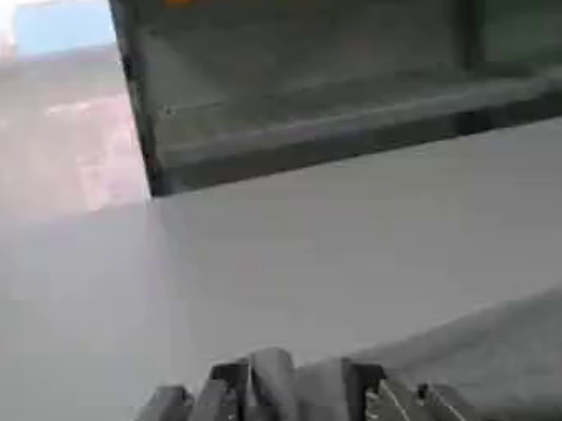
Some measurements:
Give me the depth of the spot at <373, 333>. Tell me briefly.
Answer:
Somewhere near 30.3 cm.
please estimate depth for the spot at <463, 63>
Tell me briefly.
Answer:
160.3 cm.
How far does the spot at <37, 43> lie from the point of view of this shot? Tell me briefly.
Answer:
Maybe 155.3 cm.
Estimate how far from the lens the spot at <125, 343> is. Tell me briefly.
Answer:
About 32.6 cm.
